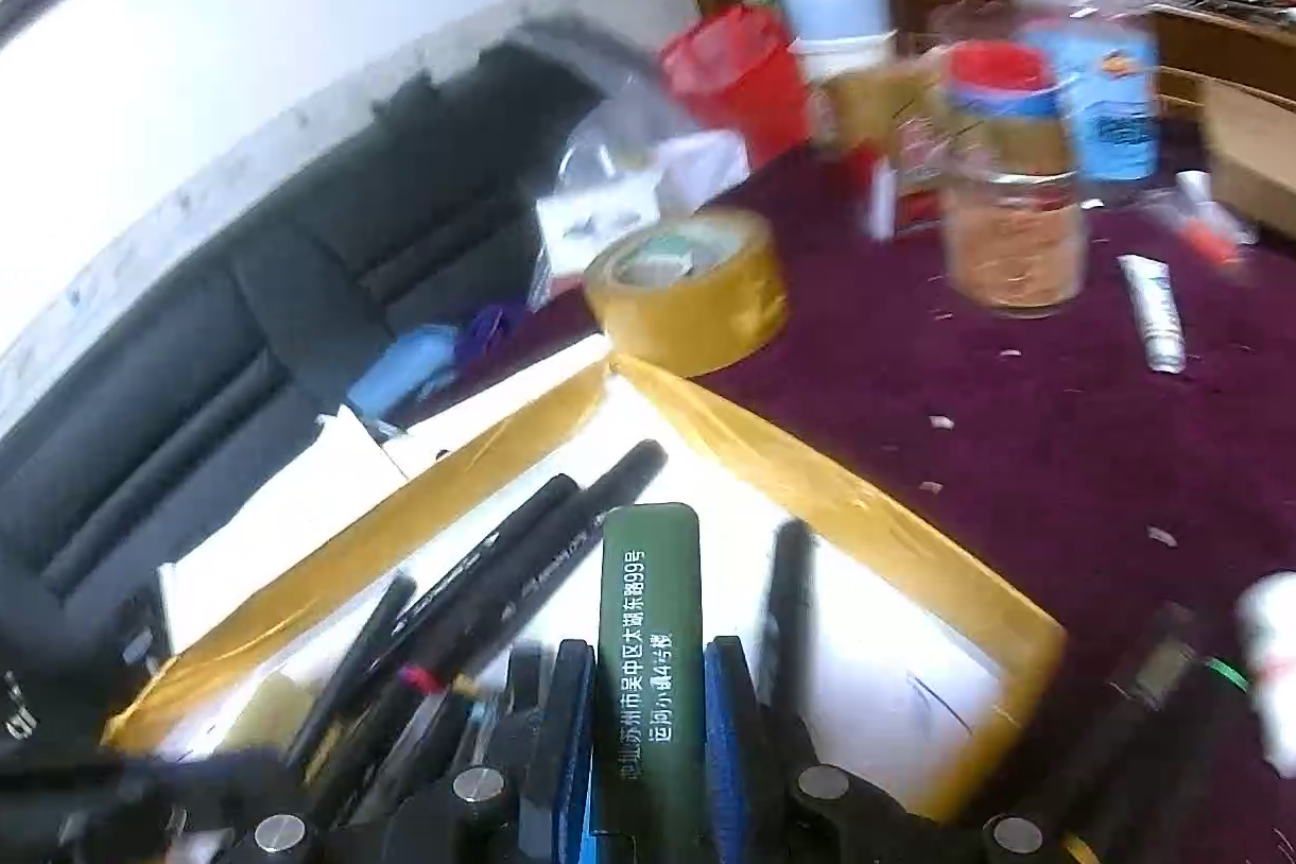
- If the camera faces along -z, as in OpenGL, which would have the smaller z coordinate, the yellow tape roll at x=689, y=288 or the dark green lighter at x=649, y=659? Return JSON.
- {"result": "the yellow tape roll"}
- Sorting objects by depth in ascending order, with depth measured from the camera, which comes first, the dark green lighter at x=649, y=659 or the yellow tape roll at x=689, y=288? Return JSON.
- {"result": "the dark green lighter"}
